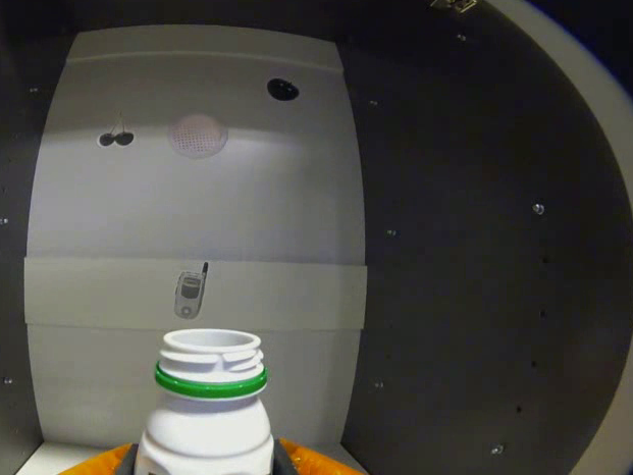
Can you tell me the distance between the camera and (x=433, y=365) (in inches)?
9.16

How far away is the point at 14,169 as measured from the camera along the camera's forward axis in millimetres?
196

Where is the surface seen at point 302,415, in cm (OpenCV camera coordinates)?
(-0.2, 21.5, 30.8)

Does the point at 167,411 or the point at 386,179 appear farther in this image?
the point at 386,179

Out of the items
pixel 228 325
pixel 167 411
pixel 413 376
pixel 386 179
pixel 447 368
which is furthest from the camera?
pixel 386 179

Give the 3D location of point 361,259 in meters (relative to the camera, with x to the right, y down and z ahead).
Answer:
(0.050, 0.026, 0.361)

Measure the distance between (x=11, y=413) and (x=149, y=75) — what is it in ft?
1.43

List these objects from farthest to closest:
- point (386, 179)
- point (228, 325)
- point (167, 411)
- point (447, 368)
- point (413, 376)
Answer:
point (386, 179) → point (228, 325) → point (413, 376) → point (447, 368) → point (167, 411)

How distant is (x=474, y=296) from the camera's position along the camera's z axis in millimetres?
211

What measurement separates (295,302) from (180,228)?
138 millimetres

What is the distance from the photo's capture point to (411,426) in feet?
0.76

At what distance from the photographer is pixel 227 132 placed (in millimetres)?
325

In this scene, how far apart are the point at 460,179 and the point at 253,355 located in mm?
212

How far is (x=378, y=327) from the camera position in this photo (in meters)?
0.32

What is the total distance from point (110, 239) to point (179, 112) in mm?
173

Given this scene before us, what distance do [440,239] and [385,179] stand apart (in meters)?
0.11

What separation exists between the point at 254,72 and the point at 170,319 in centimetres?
34.0

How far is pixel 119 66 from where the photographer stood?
0.956 feet

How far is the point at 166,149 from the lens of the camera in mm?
295

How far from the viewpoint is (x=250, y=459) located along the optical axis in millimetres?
87

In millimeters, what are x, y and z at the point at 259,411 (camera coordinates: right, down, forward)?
(-17, 71, 102)

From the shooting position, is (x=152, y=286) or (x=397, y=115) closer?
(x=152, y=286)

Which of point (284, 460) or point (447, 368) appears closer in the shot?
point (284, 460)
